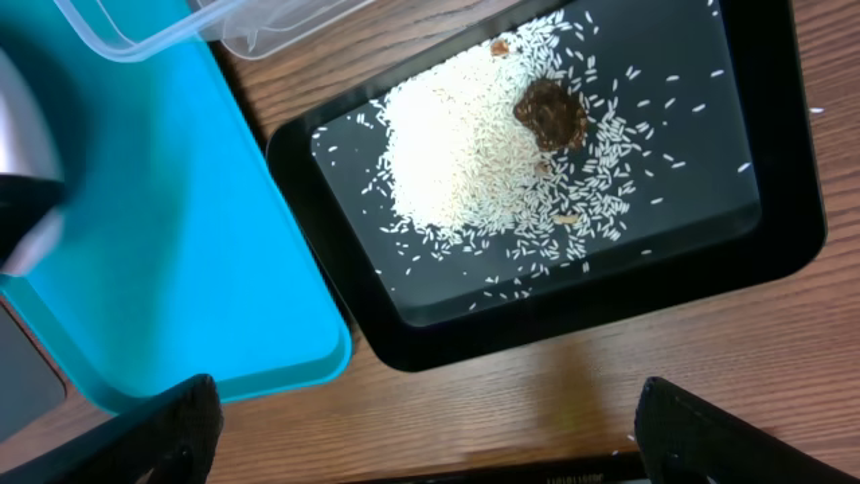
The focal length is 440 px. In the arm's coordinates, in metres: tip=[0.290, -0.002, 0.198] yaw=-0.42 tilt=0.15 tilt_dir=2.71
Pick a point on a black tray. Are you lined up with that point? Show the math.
Black tray: at (739, 246)
Going straight down, the gripper lands at: (477, 167)
Error right in the image ≈ 0.163 m
Error up in the image ≈ -0.041 m
Image right, in the arm's axes = (cos(yaw), sin(yaw)) = (cos(-0.42), sin(-0.42)) = (0.913, -0.408)
Image up, in the arm's axes = (-sin(yaw), cos(yaw)) = (0.408, 0.913)
Move = error right · image right + error up · image up = 0.163 · (0.913, -0.408) + (-0.041) · (0.408, 0.913) = (0.132, -0.104) m
Goal = tip + move = (0.290, -0.002) + (0.132, -0.104) = (0.422, -0.106) m
Length of the move = √(0.132² + (-0.104)²) = 0.168 m
Lined up (within 0.02 m)? 0.168 ≥ 0.02, so no
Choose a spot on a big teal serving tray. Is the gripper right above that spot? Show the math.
Big teal serving tray: at (178, 291)
Going straight down, the gripper lands at: (477, 167)
Error right in the image ≈ -0.245 m
Error up in the image ≈ -0.120 m
Image right, in the arm's axes = (cos(yaw), sin(yaw)) = (cos(-0.42), sin(-0.42)) = (0.913, -0.408)
Image up, in the arm's axes = (-sin(yaw), cos(yaw)) = (0.408, 0.913)
Move = error right · image right + error up · image up = -0.245 · (0.913, -0.408) + (-0.120) · (0.408, 0.913) = (-0.273, -0.010) m
Goal = tip + move = (0.290, -0.002) + (-0.273, -0.010) = (0.017, -0.012) m
Length of the move = √((-0.273)² + (-0.010)²) = 0.273 m
Lined up (within 0.02 m)? 0.273 ≥ 0.02, so no
